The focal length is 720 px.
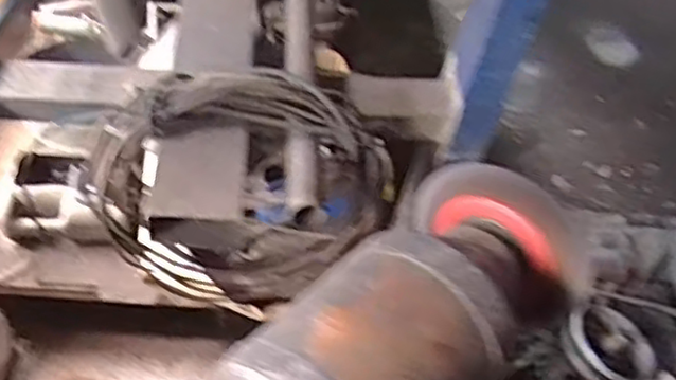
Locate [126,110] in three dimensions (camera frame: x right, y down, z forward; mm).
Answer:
(-228, -86, 761)

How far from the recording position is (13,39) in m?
1.84

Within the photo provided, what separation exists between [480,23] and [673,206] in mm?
1625

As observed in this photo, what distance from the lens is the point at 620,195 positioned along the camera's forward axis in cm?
226.0

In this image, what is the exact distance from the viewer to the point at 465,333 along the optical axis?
17.26 inches

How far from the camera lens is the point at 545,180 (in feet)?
7.40

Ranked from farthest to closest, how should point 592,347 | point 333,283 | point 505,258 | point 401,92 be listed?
1. point 592,347
2. point 401,92
3. point 505,258
4. point 333,283

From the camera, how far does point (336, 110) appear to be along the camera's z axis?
0.82m

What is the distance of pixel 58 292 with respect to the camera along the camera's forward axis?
4.444ft

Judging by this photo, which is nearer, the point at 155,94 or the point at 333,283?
the point at 333,283

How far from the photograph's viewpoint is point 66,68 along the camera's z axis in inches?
35.52

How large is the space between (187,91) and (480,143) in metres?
0.38

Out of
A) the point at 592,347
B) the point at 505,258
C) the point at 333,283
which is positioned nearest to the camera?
the point at 333,283

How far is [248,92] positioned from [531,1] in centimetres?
31.3

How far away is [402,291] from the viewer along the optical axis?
44.2 cm

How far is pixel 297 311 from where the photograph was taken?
43.3 cm

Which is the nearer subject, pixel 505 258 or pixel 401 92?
pixel 505 258

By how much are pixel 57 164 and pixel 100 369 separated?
0.45m

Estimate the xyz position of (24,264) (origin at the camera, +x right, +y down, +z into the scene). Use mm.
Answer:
(-623, 146, 1362)

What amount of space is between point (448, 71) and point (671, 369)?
3.527 feet

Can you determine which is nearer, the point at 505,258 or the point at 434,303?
the point at 434,303

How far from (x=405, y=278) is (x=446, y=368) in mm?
60

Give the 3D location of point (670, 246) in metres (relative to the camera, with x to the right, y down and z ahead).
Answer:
(0.804, 0.143, 1.913)
